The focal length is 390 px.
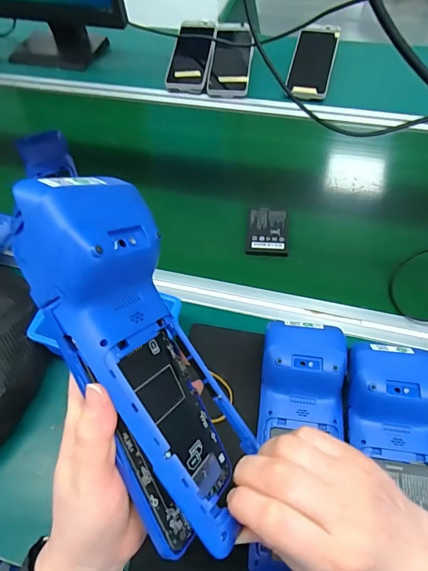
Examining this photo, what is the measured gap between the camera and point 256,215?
1.859 ft

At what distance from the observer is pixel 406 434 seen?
358 mm

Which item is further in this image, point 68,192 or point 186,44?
point 186,44

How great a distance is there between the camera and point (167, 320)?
26.2 cm

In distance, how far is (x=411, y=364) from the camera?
1.200 ft

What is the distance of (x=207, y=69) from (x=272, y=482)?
2.590 ft

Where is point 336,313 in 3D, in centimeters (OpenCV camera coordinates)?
(14.9, 3.4, 47.2)

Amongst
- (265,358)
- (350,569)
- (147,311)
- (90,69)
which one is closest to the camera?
(350,569)

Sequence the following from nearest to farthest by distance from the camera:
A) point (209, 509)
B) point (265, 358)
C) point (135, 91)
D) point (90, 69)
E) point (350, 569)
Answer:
point (350, 569) → point (209, 509) → point (265, 358) → point (135, 91) → point (90, 69)

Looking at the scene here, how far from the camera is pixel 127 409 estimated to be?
0.21m

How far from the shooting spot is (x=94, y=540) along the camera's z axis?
8.40 inches

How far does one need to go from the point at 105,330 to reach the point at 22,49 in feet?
3.26

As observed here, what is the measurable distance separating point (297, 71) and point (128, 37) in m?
0.44

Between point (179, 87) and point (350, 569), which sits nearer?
point (350, 569)

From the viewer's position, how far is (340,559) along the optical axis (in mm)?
188

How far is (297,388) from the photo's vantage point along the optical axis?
1.251 ft

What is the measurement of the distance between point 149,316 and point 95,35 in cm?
92.9

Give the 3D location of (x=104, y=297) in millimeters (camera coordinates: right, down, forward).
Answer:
(-64, 7, 224)

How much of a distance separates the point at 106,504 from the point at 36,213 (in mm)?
159

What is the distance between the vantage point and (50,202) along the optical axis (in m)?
0.20

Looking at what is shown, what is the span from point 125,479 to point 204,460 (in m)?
0.06

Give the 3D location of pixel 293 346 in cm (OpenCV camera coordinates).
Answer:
(7.8, 6.1, 38.3)

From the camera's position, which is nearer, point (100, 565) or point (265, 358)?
point (100, 565)
